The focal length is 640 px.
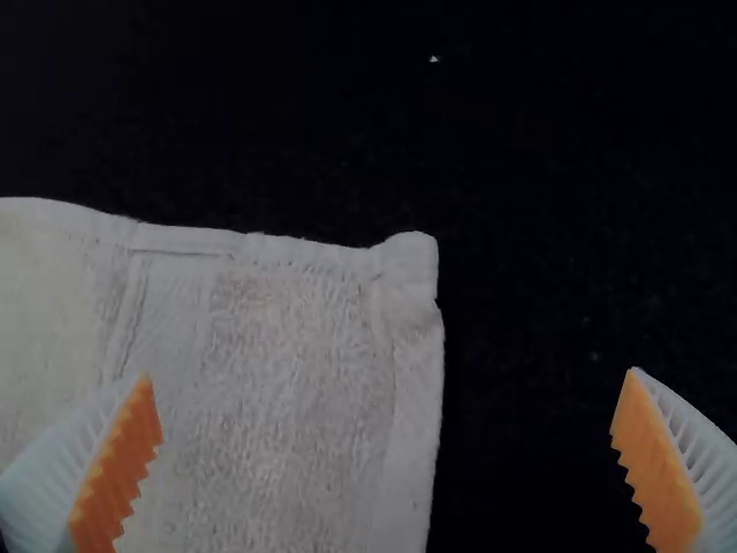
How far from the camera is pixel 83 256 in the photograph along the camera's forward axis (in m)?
0.171

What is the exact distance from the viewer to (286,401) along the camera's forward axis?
146 mm

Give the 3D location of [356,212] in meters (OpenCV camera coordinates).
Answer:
(-0.005, -0.020, 0.167)

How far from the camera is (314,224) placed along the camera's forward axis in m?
0.168

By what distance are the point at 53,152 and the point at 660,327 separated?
21.0 centimetres

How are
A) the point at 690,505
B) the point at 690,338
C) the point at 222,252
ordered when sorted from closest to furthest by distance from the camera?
1. the point at 690,505
2. the point at 690,338
3. the point at 222,252

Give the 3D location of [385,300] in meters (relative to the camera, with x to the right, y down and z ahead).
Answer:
(0.002, 0.003, 0.150)

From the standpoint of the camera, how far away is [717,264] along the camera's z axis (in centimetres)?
14.3

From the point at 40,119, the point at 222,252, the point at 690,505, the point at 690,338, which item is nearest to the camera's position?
the point at 690,505

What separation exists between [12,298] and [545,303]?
163mm

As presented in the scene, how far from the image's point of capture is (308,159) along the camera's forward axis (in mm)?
178

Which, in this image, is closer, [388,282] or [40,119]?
[388,282]

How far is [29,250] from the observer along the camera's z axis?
181 millimetres

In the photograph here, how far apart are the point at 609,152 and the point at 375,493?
10.8 centimetres

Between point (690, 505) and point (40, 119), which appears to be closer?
point (690, 505)

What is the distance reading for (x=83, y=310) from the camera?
165mm

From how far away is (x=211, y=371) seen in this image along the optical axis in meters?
0.152

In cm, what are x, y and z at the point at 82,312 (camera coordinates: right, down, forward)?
(-8.5, 0.7, 16.5)

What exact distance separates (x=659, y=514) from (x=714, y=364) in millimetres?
55

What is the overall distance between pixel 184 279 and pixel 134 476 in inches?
2.68

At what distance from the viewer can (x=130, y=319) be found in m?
0.161

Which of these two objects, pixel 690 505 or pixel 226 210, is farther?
pixel 226 210

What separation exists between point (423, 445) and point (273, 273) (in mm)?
58
